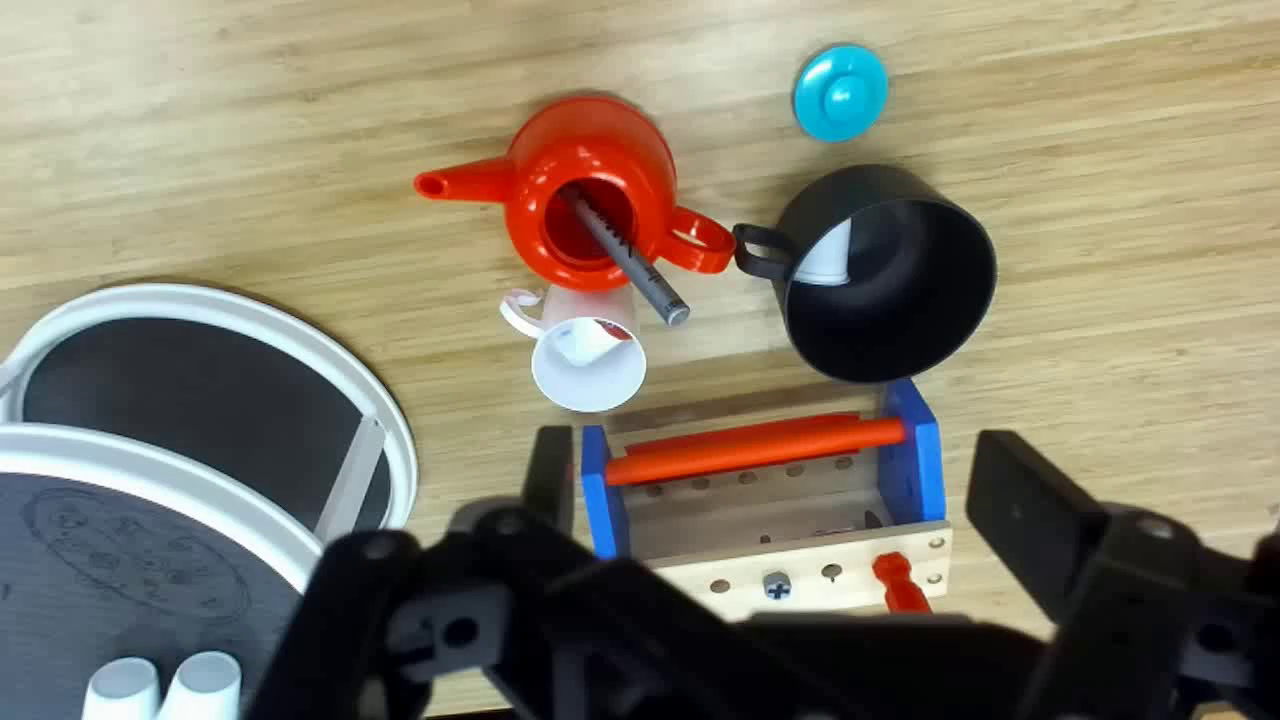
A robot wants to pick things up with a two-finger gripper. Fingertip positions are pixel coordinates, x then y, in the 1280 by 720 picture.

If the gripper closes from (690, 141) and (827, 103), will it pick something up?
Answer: No

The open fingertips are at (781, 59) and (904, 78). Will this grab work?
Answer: Yes

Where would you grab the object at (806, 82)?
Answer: [[766, 109], [908, 80]]

